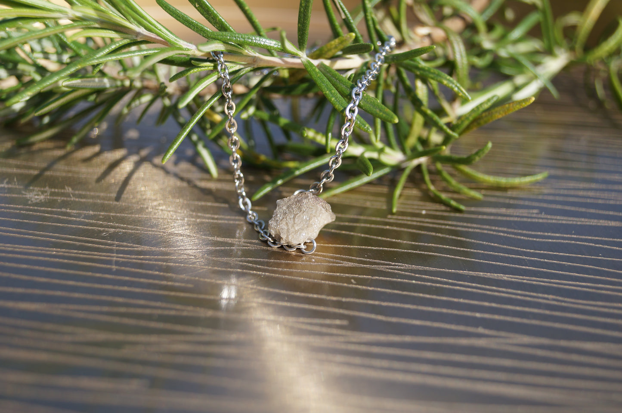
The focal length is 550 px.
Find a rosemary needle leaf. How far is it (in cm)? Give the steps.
Pixel: (65, 72)
Endpoints: (6, 104), (127, 38)
Size in the image = sqrt((127 - 6)^2 + (104 - 38)^2) = 138 px
True size: about 2.1 cm
Distance = focal length * true size / size in the image = 550 * 2.1 / 138 = 8.4 cm
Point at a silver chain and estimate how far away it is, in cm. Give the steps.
Pixel: (332, 160)
Endpoints: (239, 206), (391, 38)
Size in the image = sqrt((391 - 239)^2 + (206 - 38)^2) = 227 px
True size: about 4.2 cm
Distance = focal length * true size / size in the image = 550 * 4.2 / 227 = 10.2 cm
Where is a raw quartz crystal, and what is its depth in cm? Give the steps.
Pixel: (299, 218)
Endpoints: (268, 231), (329, 205)
Size in the image = sqrt((329 - 268)^2 + (231 - 205)^2) = 66 px
True size: about 1.2 cm
Distance = focal length * true size / size in the image = 550 * 1.2 / 66 = 10.0 cm
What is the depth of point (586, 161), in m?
0.134
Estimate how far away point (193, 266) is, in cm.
9.1
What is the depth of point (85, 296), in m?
0.084
